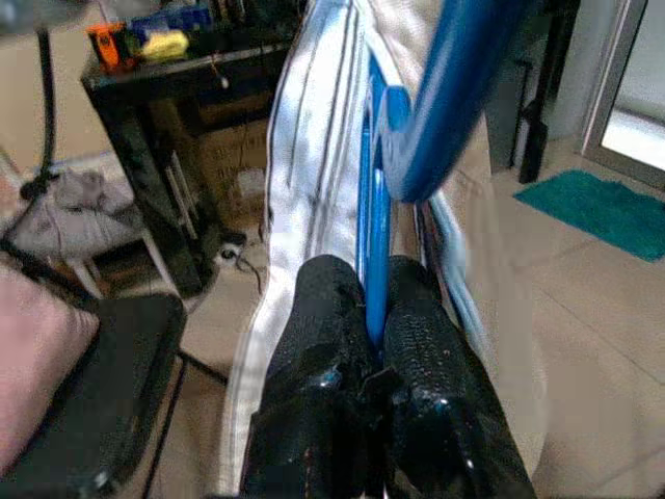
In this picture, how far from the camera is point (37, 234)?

About 107.3 centimeters from the camera.

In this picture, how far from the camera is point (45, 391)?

About 63.8 centimeters from the camera.

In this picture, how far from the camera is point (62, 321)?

About 69.9 centimeters from the camera.

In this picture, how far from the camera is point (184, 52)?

About 100.4 centimeters from the camera.

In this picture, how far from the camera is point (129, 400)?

About 63.3 centimeters from the camera.

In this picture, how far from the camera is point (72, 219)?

About 110.2 centimeters from the camera.

